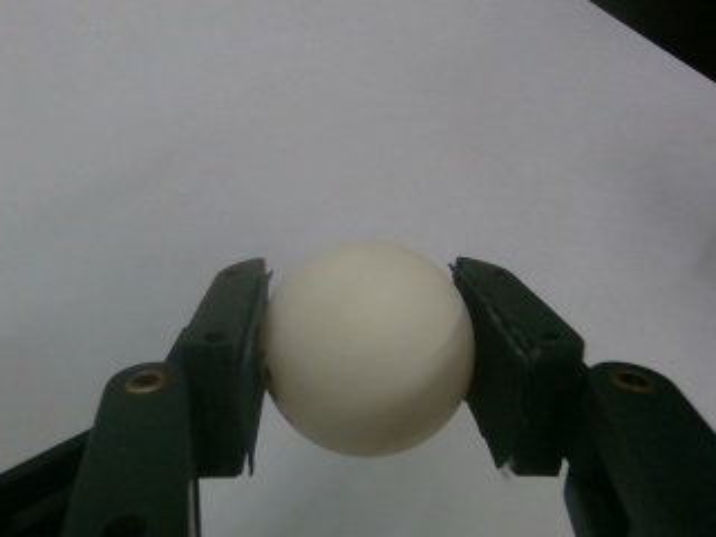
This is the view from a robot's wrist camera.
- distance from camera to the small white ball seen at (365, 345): 79 millimetres.
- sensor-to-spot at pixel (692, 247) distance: 323 millimetres.
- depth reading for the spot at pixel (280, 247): 236 millimetres.
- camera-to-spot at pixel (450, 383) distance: 84 millimetres.
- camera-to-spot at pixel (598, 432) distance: 66 millimetres.
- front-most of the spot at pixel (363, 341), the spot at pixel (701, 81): The spot at pixel (363, 341).
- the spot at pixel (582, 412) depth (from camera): 71 millimetres.
